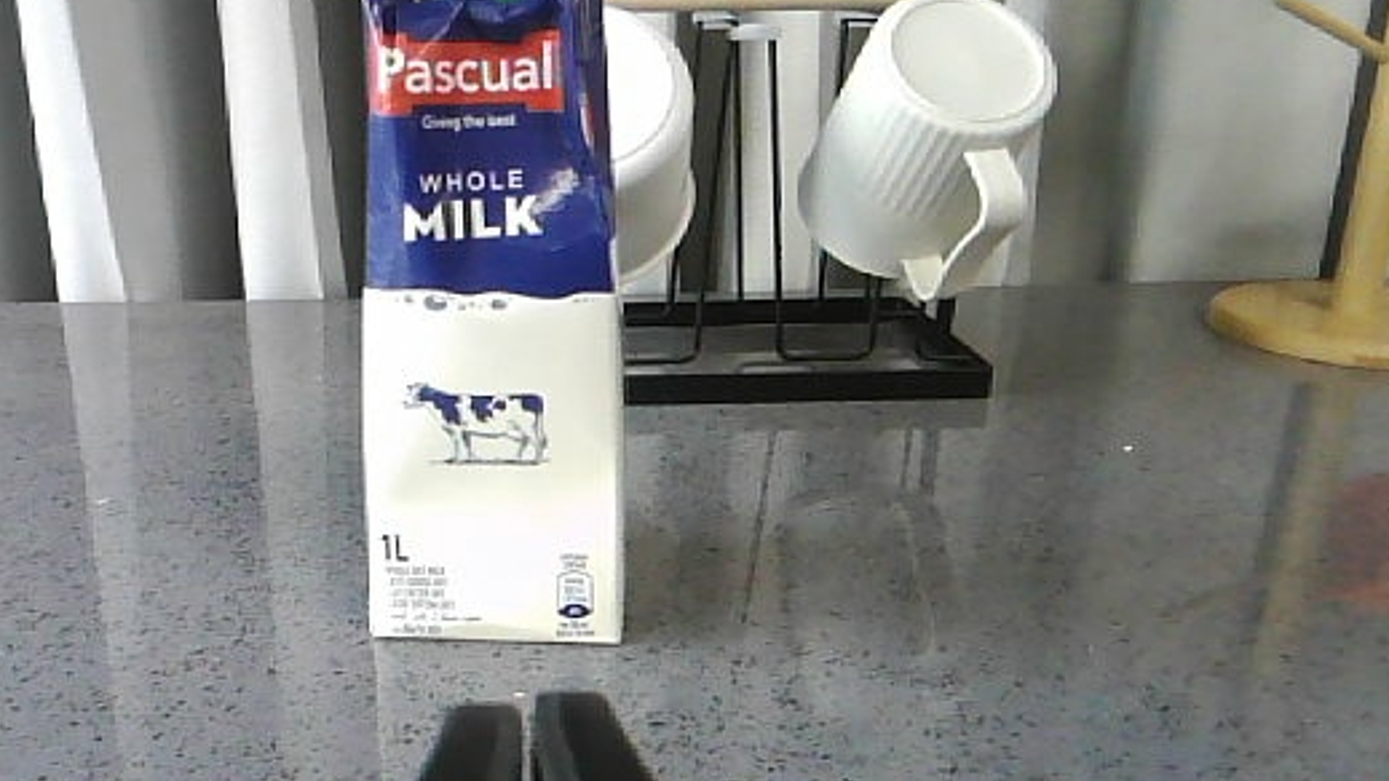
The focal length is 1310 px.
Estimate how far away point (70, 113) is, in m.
0.723
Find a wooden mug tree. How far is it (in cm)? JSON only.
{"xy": [1344, 316], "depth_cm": 65.6}
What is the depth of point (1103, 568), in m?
0.435
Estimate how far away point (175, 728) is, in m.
0.357
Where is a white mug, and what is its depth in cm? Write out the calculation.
Position in the image: (911, 193)
Edge pixels: (838, 94), (1019, 179)
Size in the image = √((1019 − 838)² + (179 − 94)²) = 200 px
Physical size ≈ 8.5 cm
Distance from the camera = focal length × physical size ÷ size in the image = 1310 × 8.5 ÷ 200 = 55.7 cm
